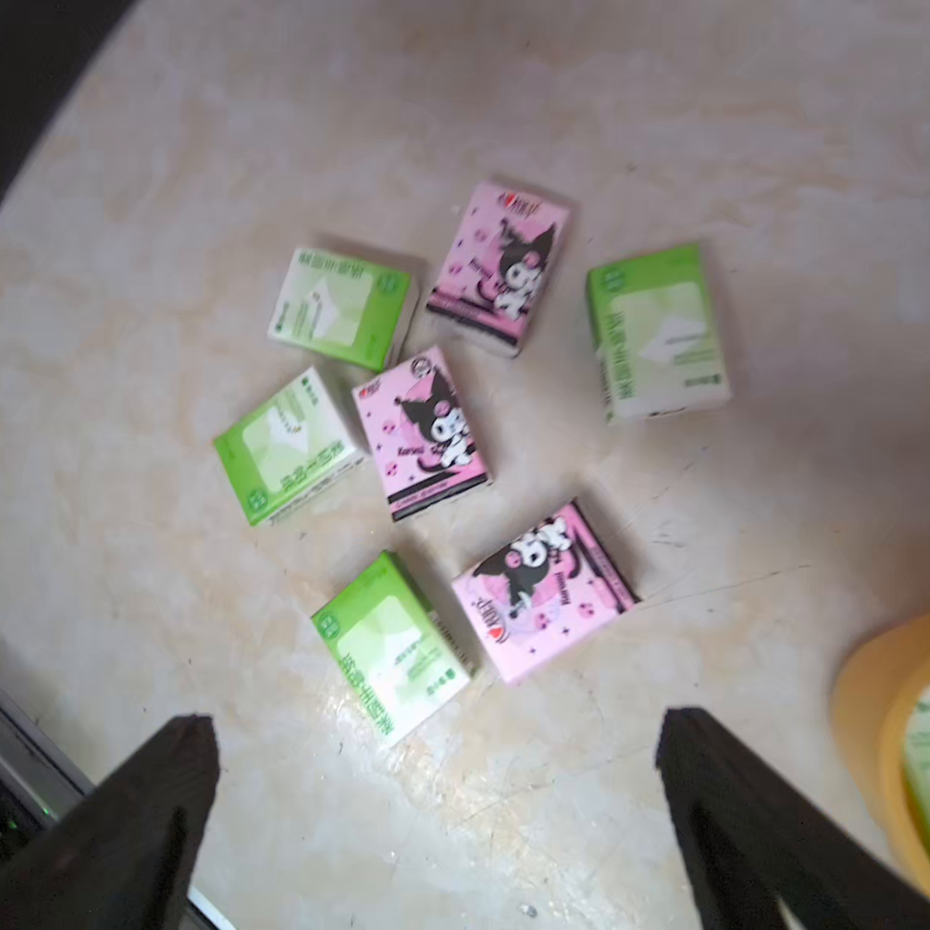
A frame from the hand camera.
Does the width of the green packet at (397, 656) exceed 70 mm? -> nope
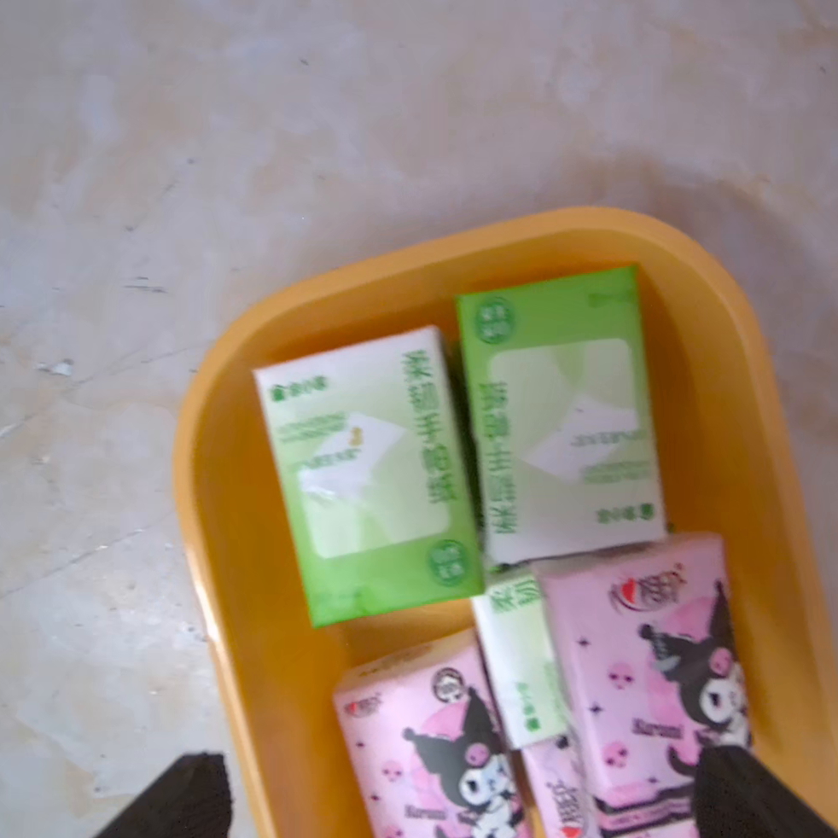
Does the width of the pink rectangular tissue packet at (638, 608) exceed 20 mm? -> yep
